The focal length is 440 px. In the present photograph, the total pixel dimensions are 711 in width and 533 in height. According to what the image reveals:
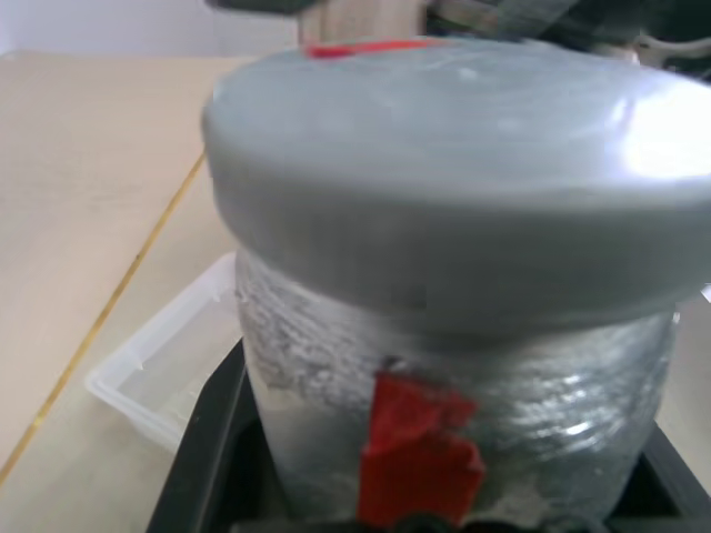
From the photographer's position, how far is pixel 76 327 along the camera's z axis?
0.254 meters

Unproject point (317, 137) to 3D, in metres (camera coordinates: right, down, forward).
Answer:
(-0.007, -0.025, 0.083)

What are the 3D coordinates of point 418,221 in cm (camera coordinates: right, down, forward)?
(0.8, -0.6, 5.5)

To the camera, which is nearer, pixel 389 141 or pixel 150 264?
pixel 389 141

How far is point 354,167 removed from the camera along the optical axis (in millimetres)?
69

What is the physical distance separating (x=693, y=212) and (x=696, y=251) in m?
0.012

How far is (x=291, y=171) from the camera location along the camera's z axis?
7.6 centimetres

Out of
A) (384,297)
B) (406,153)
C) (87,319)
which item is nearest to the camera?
(384,297)

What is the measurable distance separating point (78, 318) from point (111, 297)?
0.022 meters

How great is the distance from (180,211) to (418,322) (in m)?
0.335

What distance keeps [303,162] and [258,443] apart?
0.153ft

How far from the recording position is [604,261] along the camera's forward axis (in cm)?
6.0

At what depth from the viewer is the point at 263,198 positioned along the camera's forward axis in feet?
0.242

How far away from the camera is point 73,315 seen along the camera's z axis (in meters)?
0.261

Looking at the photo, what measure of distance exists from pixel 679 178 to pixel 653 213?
1.8 centimetres

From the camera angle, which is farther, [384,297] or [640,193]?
[640,193]

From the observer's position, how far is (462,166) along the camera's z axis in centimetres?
6.7

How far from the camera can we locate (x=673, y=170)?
88 mm

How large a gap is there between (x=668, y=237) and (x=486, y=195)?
4.5cm

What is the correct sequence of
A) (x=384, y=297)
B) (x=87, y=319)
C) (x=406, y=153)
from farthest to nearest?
1. (x=87, y=319)
2. (x=406, y=153)
3. (x=384, y=297)

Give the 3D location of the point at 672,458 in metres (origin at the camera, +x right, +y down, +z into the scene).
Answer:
(0.047, 0.028, 0.064)

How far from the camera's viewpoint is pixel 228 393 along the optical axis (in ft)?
0.225

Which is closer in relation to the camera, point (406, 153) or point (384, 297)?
point (384, 297)
